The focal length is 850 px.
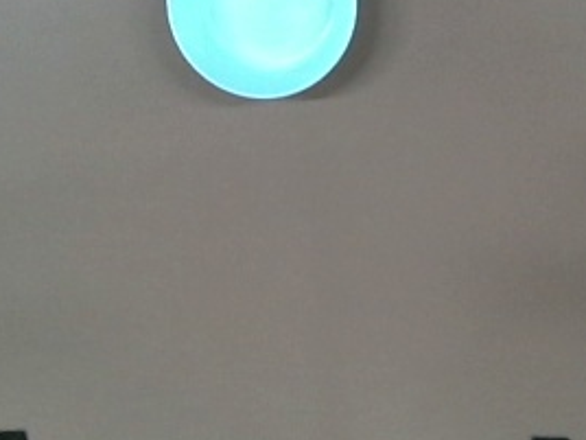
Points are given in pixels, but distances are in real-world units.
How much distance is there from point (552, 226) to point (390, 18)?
0.18m

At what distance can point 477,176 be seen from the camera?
0.57 meters

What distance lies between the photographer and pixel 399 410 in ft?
2.07

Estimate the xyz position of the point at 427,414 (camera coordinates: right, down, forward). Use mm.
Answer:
(100, 142, 630)

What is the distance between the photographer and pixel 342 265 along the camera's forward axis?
0.61 m

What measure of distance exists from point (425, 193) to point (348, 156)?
0.06 m

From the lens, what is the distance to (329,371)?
630 millimetres

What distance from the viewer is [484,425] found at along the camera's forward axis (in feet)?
2.06

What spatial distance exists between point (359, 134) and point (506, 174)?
0.10 m

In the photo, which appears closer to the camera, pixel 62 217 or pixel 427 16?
pixel 427 16

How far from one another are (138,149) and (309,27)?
0.15 meters

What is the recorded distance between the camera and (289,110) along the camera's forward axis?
22.83 inches

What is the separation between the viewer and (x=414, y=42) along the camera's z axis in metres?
0.56

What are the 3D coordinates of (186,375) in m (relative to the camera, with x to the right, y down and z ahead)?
(-0.077, 0.114, 0.645)

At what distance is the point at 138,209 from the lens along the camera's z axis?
61.3 centimetres

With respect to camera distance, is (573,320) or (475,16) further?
(573,320)

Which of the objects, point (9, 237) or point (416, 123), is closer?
point (416, 123)

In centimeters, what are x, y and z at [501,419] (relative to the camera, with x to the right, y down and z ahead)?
(15.3, 14.5, 62.4)

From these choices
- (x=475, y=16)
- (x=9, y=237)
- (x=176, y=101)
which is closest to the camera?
(x=475, y=16)

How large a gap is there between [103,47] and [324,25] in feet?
0.51

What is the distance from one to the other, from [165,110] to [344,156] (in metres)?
0.13

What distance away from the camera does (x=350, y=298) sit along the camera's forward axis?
0.61 metres

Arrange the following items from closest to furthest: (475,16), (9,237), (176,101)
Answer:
(475,16)
(176,101)
(9,237)
